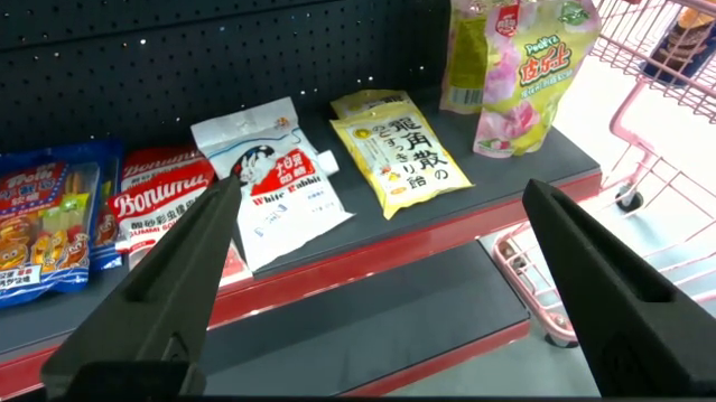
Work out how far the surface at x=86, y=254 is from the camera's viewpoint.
15.5 in
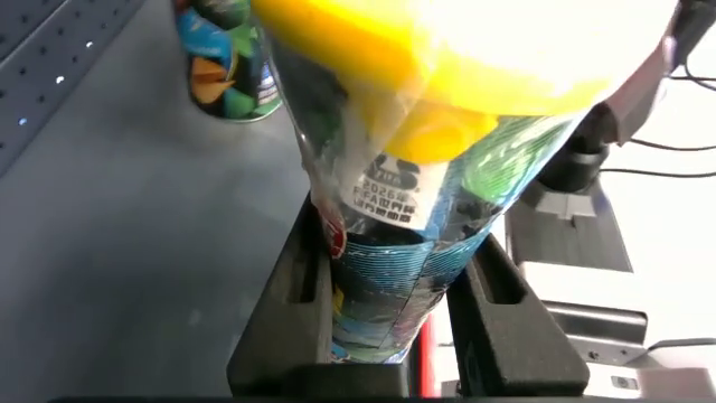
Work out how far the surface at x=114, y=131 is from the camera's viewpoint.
10.9 in
